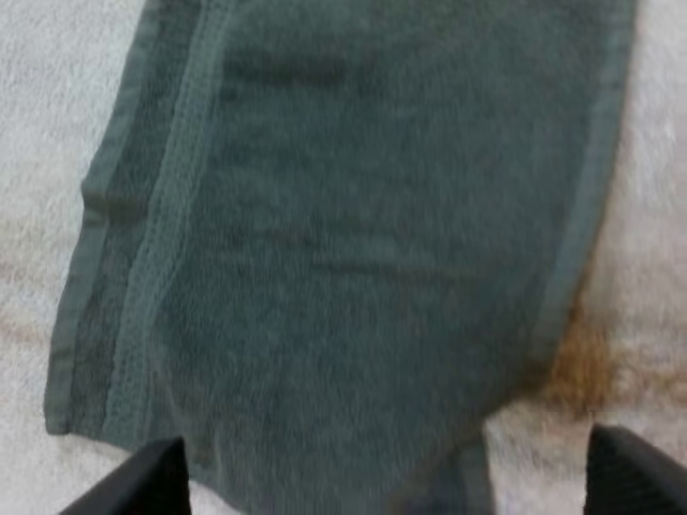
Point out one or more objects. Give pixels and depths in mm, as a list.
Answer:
- brownish stain (580,370): 301 mm
- towel (354,237): 341 mm

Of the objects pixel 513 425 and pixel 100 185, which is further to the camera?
pixel 100 185

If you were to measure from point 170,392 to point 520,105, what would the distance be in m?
0.24

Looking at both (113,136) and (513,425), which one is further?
(113,136)

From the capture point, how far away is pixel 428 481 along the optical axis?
31.9cm

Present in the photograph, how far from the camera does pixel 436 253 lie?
328mm

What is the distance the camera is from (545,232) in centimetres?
31.2

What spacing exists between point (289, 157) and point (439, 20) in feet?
0.35

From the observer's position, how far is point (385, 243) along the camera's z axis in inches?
13.23

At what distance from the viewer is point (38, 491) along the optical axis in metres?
0.40

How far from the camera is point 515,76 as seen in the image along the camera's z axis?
1.063 ft

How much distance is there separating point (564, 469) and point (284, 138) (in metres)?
0.22

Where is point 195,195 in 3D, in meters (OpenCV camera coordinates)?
(-0.090, -0.042, 0.378)

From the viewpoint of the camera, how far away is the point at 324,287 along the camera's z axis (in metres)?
0.34

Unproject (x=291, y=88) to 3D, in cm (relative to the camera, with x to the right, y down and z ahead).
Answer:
(-3.3, -9.9, 36.3)

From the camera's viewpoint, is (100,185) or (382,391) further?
(100,185)

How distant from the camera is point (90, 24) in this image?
0.41 metres

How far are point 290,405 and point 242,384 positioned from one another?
0.03 m
